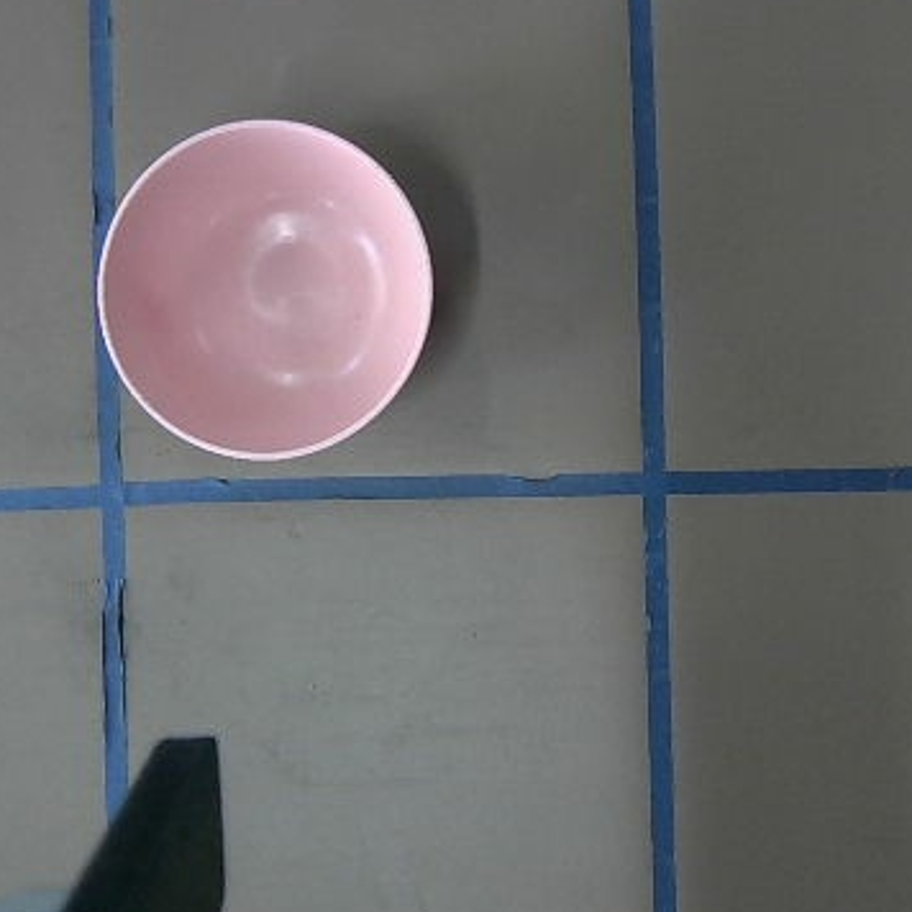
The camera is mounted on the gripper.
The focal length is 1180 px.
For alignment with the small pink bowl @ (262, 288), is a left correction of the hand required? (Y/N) Y
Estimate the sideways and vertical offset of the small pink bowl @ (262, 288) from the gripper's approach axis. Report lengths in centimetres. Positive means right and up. -10.9, 4.1
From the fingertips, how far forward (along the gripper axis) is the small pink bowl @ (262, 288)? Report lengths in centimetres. 36.2
